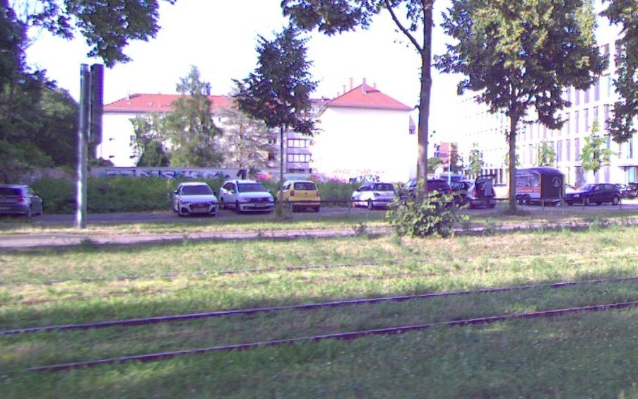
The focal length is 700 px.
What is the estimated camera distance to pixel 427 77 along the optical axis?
1501 centimetres

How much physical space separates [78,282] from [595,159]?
218ft

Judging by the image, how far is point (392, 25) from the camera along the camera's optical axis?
48.1ft

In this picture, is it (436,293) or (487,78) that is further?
(487,78)

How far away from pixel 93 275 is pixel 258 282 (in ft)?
7.86

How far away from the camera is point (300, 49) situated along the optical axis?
24179mm

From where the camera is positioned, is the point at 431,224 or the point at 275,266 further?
the point at 431,224

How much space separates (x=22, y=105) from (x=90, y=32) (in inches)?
2165

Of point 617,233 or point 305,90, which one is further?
point 305,90

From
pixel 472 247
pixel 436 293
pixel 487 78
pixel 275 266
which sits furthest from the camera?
pixel 487 78

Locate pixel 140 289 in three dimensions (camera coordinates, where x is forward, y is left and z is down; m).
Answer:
(8.59, 2.00, 0.98)

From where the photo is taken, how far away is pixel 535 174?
4096 cm

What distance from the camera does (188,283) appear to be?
8747mm

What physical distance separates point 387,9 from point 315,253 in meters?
5.69

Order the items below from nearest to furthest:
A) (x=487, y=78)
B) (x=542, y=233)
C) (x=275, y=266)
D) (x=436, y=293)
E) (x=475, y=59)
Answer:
1. (x=436, y=293)
2. (x=275, y=266)
3. (x=542, y=233)
4. (x=475, y=59)
5. (x=487, y=78)

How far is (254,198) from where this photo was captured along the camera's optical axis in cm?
3408

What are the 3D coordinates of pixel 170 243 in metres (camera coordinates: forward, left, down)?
(13.34, 2.60, 0.74)

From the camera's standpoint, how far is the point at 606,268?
9.45 metres

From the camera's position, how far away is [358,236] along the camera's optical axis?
47.6 ft

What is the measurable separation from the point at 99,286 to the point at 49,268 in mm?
2469

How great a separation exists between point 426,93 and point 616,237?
5.11 metres

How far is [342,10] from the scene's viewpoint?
14.1m

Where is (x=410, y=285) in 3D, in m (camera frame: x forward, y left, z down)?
(8.40, -1.12, 1.01)
